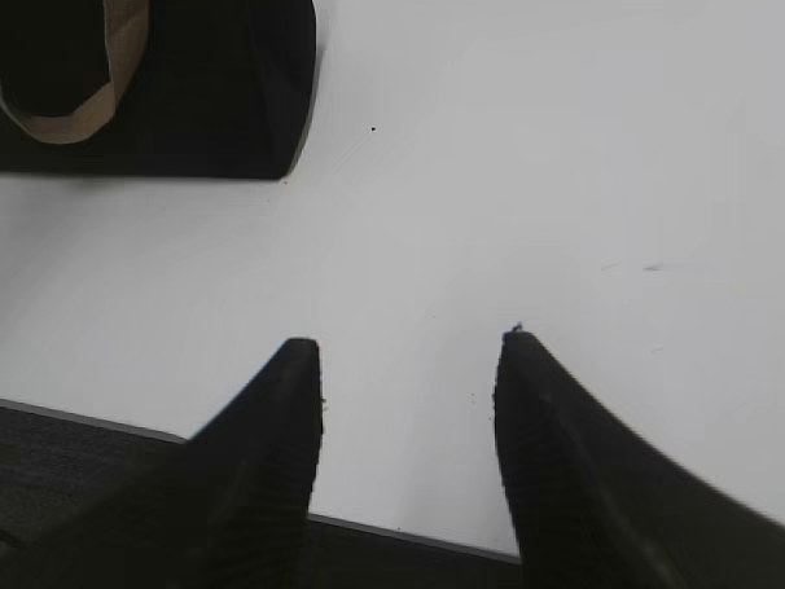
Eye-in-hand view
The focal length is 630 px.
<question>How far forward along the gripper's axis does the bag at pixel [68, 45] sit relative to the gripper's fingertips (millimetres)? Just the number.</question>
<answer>302</answer>
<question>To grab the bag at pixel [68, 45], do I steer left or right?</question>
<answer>left</answer>
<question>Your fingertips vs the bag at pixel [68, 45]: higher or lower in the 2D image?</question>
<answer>lower</answer>
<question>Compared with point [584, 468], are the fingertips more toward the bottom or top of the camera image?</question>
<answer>top</answer>
